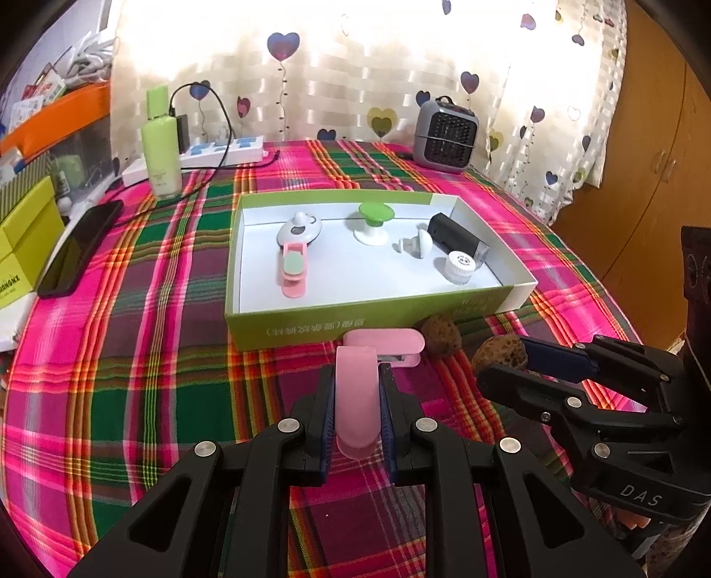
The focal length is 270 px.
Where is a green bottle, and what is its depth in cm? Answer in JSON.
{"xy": [159, 133], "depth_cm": 21.2}
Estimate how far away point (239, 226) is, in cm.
21.5
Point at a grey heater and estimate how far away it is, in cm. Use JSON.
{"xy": [445, 133], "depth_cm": 39.0}
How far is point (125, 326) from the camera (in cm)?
15.4
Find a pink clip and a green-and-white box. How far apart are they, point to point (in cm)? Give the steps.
Pink clip: at (297, 270), depth ~ 18.2 cm
Green-and-white box: at (356, 286), depth ~ 21.2 cm
Offset across the image ~ 4.1 cm
Depth offset = 21.2 - 18.2 = 3.0 cm
Total distance = sqrt(offset across the image**2 + depth offset**2) = sqrt(4.1**2 + 3.0**2) = 5.1 cm
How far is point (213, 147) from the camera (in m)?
0.352
